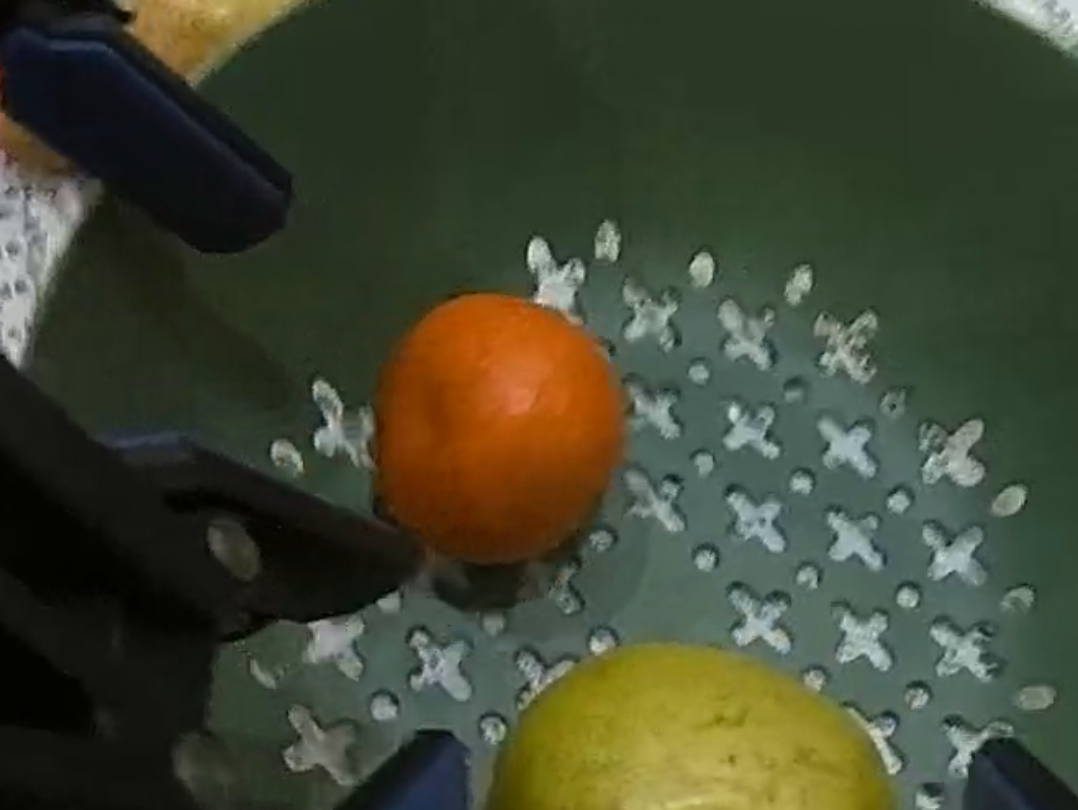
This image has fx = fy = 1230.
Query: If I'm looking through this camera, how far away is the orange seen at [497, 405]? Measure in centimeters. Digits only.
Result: 19.7
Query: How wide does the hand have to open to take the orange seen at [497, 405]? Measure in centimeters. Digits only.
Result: 4.3
